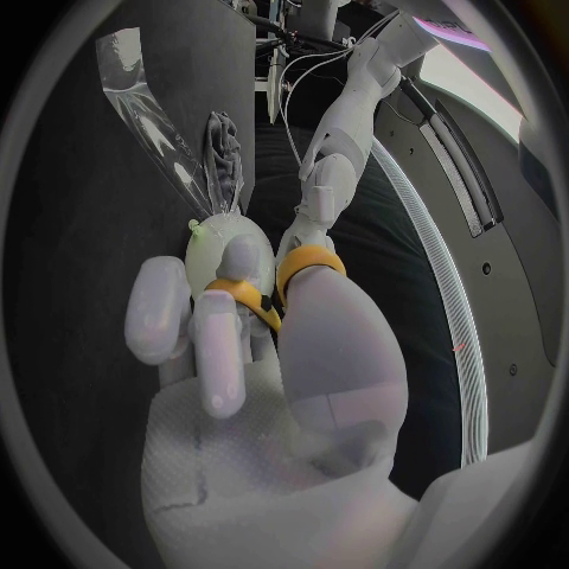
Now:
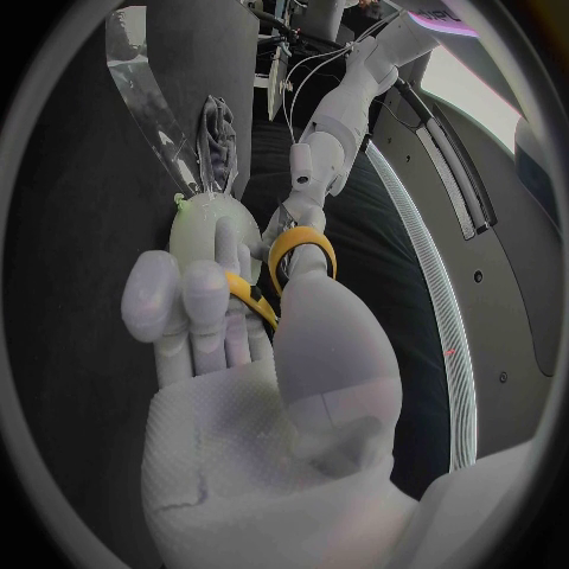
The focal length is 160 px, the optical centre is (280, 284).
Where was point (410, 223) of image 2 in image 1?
[417, 217]
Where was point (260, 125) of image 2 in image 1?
[261, 127]
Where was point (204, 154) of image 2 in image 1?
[211, 172]
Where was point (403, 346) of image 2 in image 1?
[414, 343]
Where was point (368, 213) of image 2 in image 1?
[374, 210]
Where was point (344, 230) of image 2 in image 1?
[351, 228]
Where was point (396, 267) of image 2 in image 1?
[404, 263]
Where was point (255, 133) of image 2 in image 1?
[257, 137]
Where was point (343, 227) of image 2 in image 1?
[349, 225]
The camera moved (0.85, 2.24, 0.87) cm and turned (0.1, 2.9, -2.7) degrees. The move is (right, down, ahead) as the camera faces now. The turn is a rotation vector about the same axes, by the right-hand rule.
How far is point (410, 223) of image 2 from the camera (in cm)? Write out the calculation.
In image 1: (417, 217)
Lens distortion: too large to triangulate
Depth ~ 134.7 cm
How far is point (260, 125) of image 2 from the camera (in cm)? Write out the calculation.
In image 1: (261, 127)
Lens distortion: small
Corrected for the turn = (261, 127) rotated by (-0.1, -2.9, 2.7) degrees = (260, 126)
Shift in y = 126 - 125 = 1 px, too small to triangulate
Depth ~ 198.0 cm
